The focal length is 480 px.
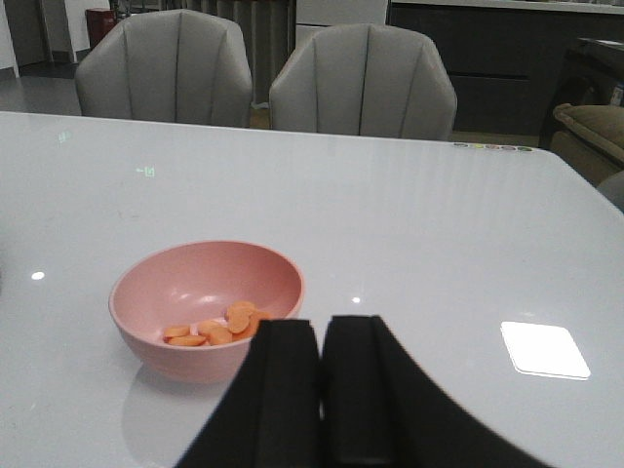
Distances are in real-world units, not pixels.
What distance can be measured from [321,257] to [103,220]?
256 mm

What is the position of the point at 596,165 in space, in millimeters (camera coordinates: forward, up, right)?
(1376, 163, 815)

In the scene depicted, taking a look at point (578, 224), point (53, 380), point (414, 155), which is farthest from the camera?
point (414, 155)

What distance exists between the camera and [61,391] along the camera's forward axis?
329 mm

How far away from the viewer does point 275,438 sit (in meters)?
0.077

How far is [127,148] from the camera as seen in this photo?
0.783 metres

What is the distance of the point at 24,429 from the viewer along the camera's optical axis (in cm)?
30.1

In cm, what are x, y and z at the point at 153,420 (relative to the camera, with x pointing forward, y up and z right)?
(31.1, -12.7, -10.0)

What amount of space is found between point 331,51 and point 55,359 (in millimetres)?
1129

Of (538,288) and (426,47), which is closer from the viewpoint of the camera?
(538,288)

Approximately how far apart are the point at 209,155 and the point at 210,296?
1.354 ft

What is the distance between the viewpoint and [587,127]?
4.776ft

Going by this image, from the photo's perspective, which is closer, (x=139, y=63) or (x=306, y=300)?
(x=306, y=300)

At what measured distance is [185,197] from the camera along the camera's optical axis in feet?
2.042

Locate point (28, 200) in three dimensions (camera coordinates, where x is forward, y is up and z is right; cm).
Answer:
(59.2, 2.7, -34.3)

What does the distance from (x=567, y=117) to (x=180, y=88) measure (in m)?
1.214

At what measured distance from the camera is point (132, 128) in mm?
883

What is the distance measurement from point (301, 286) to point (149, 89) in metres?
1.207

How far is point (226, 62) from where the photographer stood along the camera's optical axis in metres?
1.312

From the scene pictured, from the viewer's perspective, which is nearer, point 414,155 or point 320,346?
point 320,346

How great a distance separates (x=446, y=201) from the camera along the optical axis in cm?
65.0

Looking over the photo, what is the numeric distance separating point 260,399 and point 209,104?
53.88 inches

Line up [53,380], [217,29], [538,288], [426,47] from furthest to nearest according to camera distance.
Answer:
[217,29]
[426,47]
[538,288]
[53,380]
